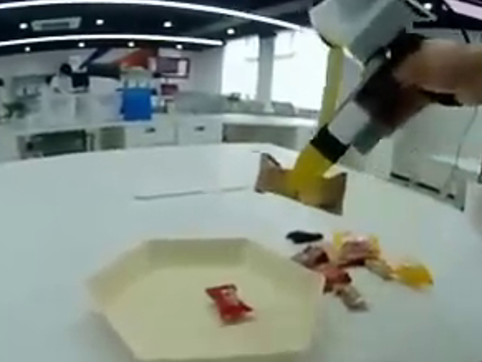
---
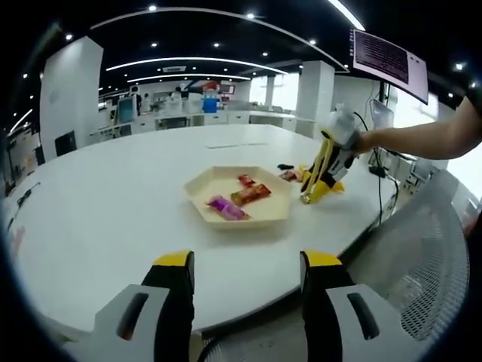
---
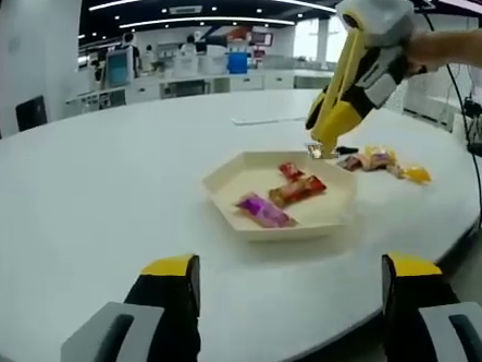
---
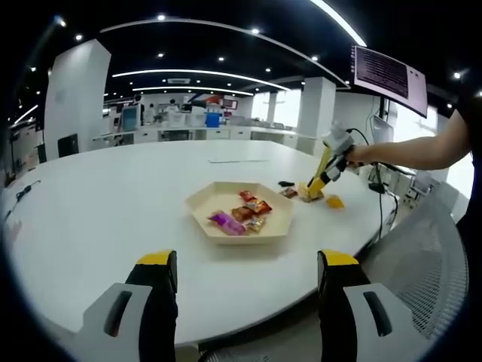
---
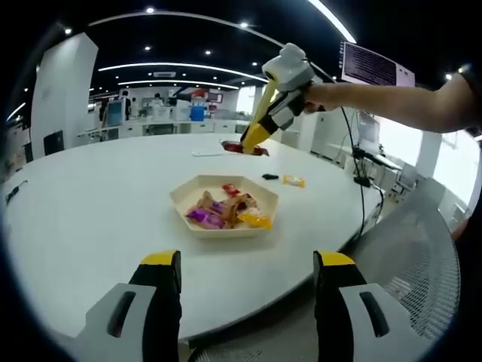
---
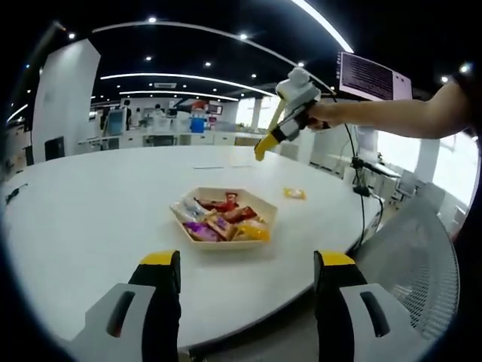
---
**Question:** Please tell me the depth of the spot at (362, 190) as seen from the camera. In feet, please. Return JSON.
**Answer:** {"estimate_ft": 2}

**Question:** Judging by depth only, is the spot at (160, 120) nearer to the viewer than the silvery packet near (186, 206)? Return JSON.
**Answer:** {"estimate": false}

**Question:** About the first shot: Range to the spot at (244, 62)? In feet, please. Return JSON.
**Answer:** {"estimate_ft": 20}

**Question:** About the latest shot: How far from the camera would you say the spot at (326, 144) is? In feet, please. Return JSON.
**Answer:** {"estimate_ft": 15}

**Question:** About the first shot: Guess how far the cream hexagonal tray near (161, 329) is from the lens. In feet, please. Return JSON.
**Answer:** {"estimate_ft": 1}

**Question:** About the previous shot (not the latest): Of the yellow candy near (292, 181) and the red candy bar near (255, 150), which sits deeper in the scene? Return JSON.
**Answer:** {"estimate": "yellow candy"}

